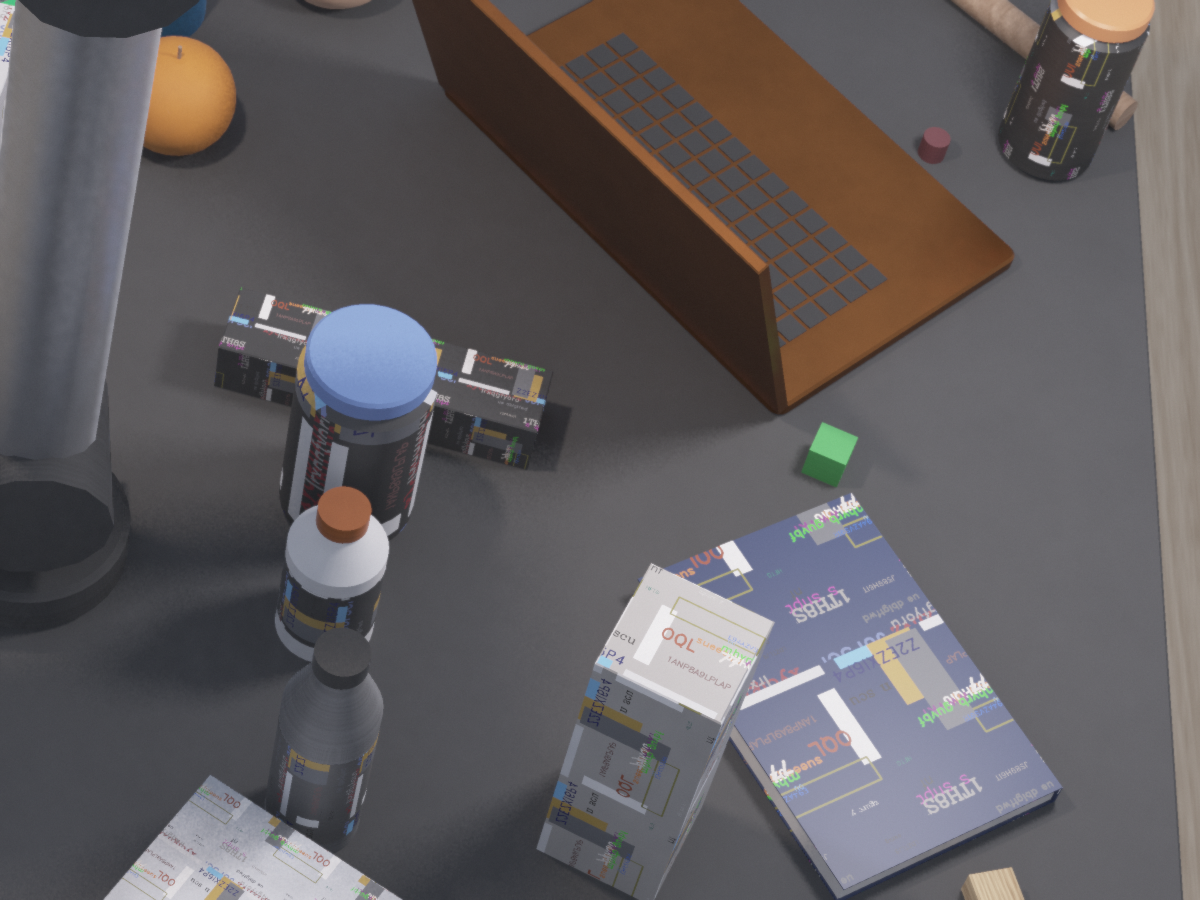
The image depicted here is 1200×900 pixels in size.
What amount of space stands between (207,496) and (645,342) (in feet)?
1.017

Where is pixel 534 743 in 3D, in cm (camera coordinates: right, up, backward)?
(-3.8, -17.0, -178.9)

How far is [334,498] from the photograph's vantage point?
172.3 centimetres

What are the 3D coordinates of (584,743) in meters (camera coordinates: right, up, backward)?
(-0.008, -0.157, -1.648)

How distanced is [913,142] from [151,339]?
1.827ft

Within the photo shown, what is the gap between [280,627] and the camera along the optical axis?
1795mm

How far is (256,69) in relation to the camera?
81.19 inches

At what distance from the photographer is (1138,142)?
3.263m

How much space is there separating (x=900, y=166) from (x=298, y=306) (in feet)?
1.471

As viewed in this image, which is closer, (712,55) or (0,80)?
(0,80)

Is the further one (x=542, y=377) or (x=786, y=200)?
(x=786, y=200)

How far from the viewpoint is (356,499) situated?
5.661 feet

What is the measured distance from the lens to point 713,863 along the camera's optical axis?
5.781 feet

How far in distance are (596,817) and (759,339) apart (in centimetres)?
33.2

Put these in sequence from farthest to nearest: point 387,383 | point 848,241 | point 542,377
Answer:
point 848,241, point 542,377, point 387,383

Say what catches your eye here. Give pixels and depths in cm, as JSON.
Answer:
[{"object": "box", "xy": [652, 732], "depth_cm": 161.3}, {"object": "bottle", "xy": [326, 741], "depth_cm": 162.3}]

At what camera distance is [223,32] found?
6.814 ft

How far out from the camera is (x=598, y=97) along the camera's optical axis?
6.837 ft
